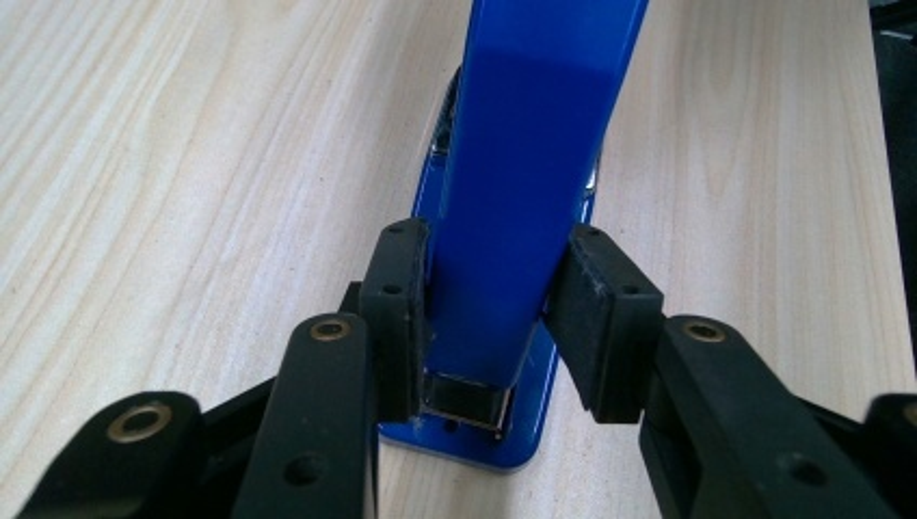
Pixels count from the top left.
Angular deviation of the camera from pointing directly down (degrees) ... 22
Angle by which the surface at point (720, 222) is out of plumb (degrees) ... 90
